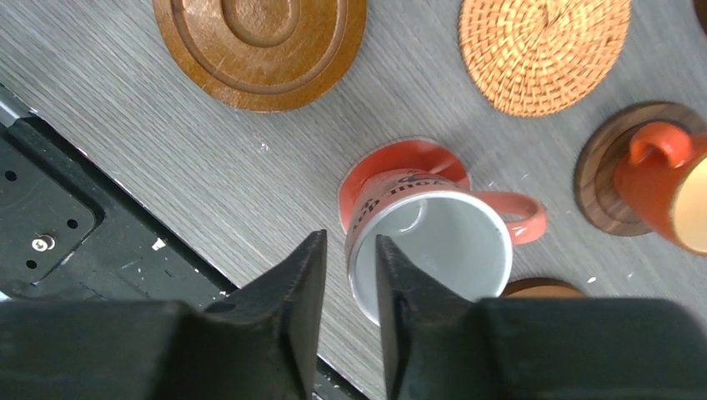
To push the orange cup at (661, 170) off the farther of the photo's left and right edges, which side of it do I poke, left or right? Answer: Right.
Looking through the wrist camera, on which side of the gripper would you find the orange cup: left or right? Answer: Right.
